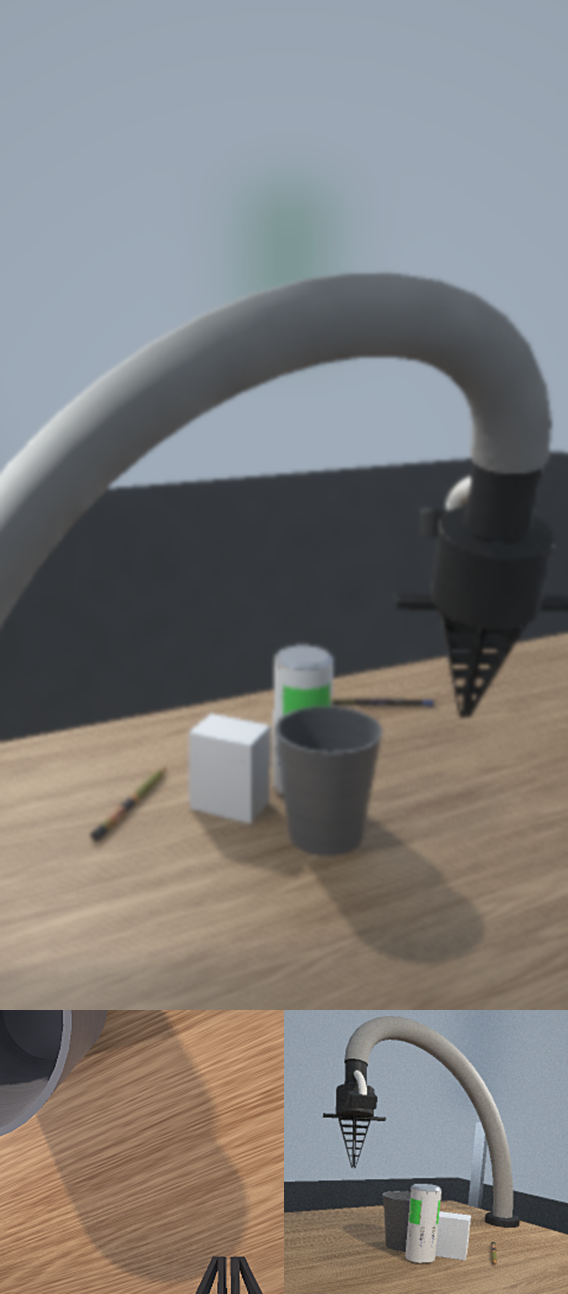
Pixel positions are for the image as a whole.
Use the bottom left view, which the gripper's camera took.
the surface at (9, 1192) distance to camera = 31 cm
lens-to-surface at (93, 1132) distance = 28 cm
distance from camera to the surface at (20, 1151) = 29 cm
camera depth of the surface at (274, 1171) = 27 cm
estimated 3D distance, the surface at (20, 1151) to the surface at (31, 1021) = 8 cm
